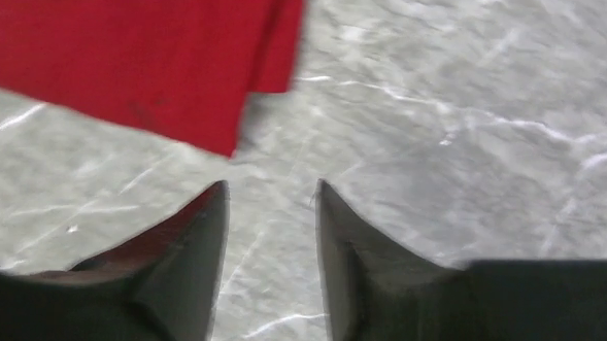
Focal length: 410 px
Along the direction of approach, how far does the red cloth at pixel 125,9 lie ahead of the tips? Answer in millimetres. Something like 111mm.
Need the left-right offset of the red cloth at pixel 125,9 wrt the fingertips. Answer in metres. Best guess: 0.082m left.
